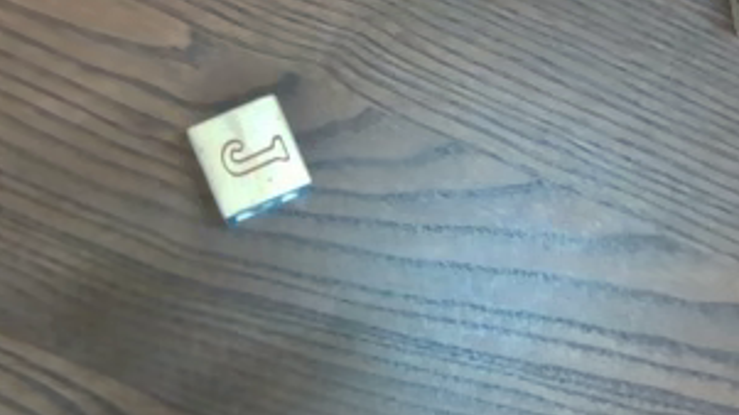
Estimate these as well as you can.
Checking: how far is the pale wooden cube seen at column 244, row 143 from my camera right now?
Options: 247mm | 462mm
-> 247mm
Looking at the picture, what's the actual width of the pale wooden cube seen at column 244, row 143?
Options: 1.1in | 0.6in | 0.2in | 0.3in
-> 1.1in
